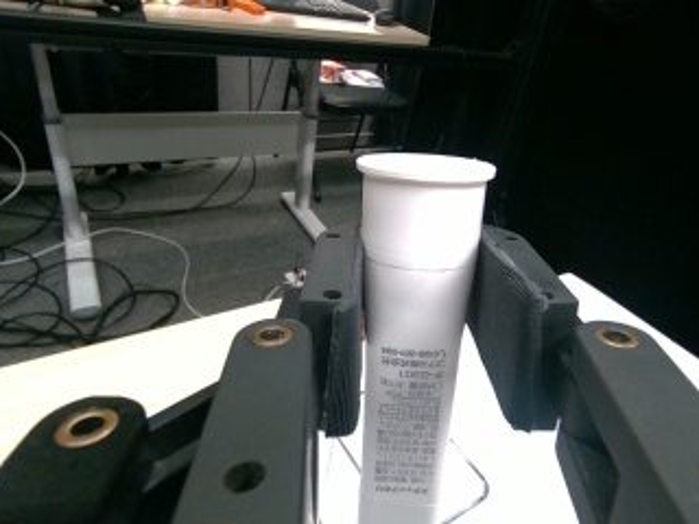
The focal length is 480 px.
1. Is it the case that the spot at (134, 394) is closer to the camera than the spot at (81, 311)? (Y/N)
Y
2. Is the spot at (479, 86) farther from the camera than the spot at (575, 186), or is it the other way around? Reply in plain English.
The spot at (479, 86) is further away.
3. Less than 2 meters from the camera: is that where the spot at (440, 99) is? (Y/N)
Y
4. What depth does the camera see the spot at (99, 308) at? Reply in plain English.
1.31 meters.
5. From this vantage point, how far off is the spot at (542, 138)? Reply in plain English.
Depth: 1.12 meters.
